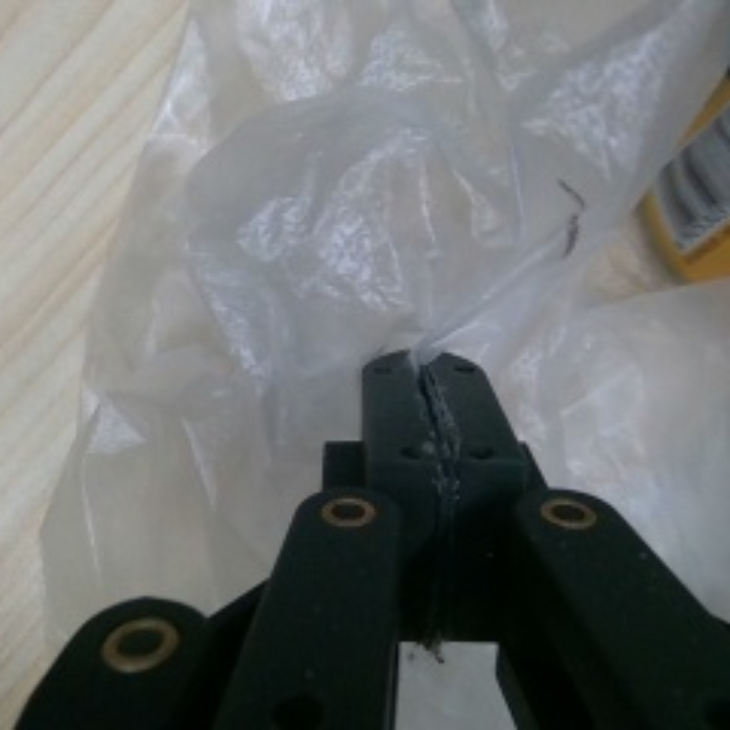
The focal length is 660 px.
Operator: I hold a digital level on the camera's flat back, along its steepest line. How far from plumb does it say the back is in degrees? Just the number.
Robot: 78
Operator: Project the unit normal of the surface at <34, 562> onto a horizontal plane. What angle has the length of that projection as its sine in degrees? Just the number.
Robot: 0
